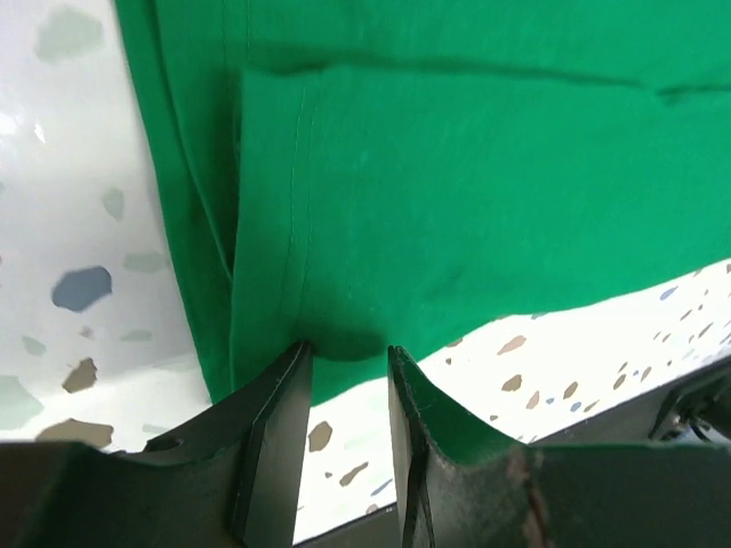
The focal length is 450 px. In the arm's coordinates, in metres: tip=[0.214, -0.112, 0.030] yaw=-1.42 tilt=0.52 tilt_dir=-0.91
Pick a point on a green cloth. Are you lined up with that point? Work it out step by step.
Green cloth: pixel (390, 171)
Spot straight below the gripper: (332, 327)
Error right in the image ≈ 0.024 m
Error up in the image ≈ 0.052 m
Image right, in the arm's axes = (cos(yaw), sin(yaw)) = (cos(-1.42), sin(-1.42)) = (0.150, -0.989)
Image up, in the arm's axes = (-sin(yaw), cos(yaw)) = (0.989, 0.150)
Move = error right * image right + error up * image up = 0.024 * (0.150, -0.989) + 0.052 * (0.989, 0.150) = (0.055, -0.016) m
New position = tip + move = (0.214, -0.112) + (0.055, -0.016) = (0.269, -0.128) m
Length of the move = sqrt(0.055^2 + (-0.016)^2) = 0.057 m
Lined up (within 0.02 m)? 0.057 >= 0.02, so no
